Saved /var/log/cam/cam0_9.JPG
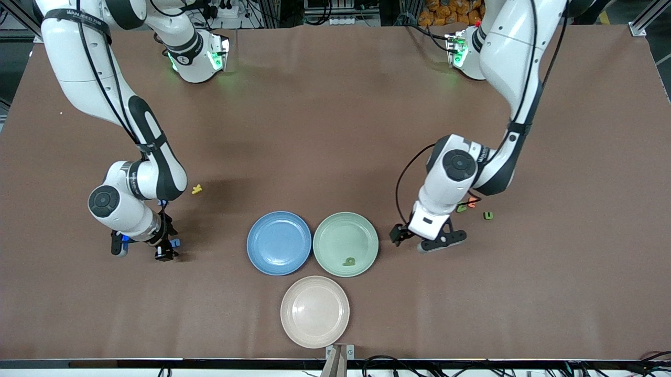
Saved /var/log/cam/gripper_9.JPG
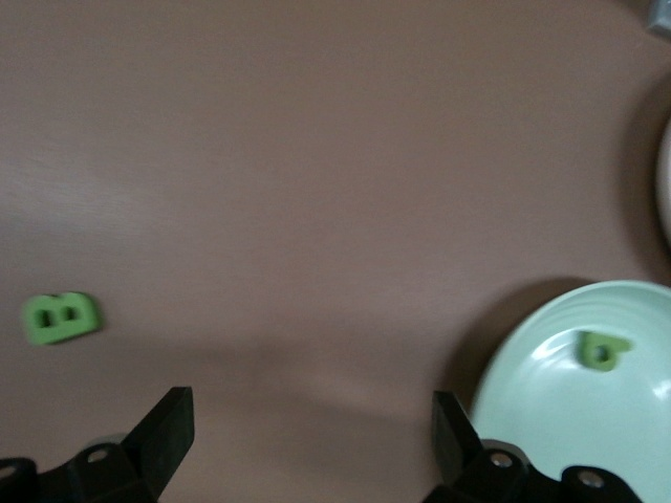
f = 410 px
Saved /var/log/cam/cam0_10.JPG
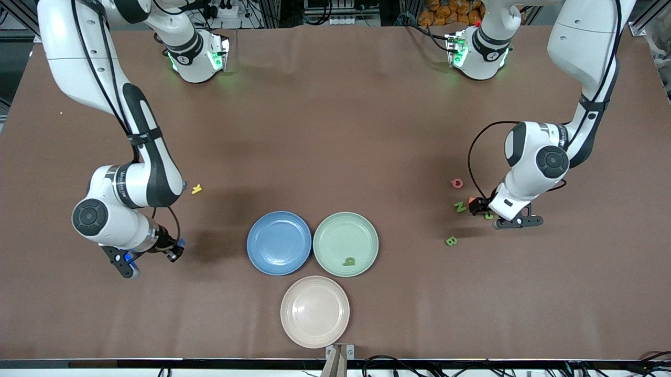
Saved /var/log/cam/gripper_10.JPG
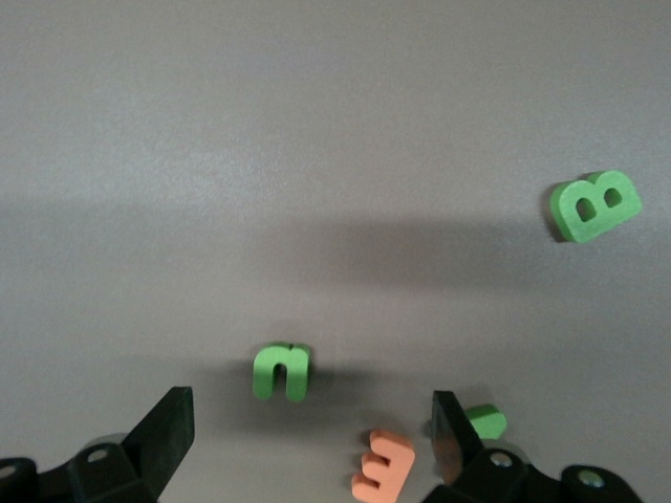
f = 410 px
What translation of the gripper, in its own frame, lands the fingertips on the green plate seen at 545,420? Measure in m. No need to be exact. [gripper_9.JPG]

0.14 meters to the right, 0.05 meters down and 0.09 meters forward, relative to the hand.

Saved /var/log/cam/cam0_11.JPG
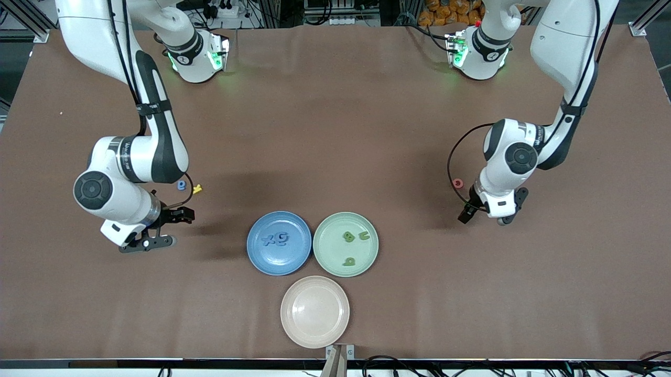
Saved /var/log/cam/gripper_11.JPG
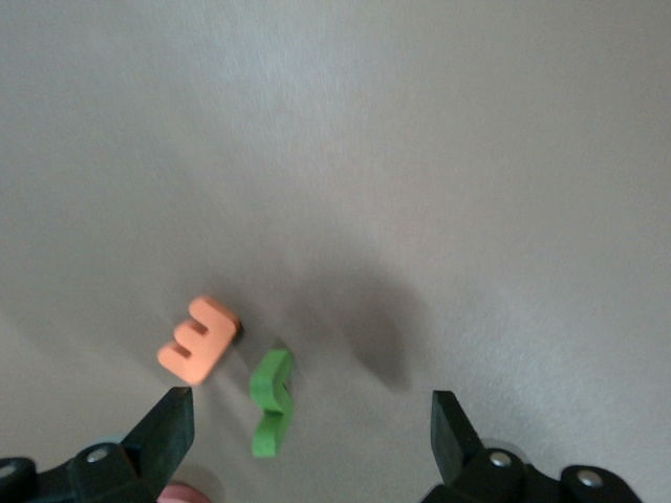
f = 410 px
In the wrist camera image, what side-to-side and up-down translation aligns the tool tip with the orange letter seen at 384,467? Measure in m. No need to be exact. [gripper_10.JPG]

I'd say 0.03 meters to the right and 0.03 meters down.

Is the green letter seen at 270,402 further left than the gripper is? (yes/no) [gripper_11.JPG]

Yes

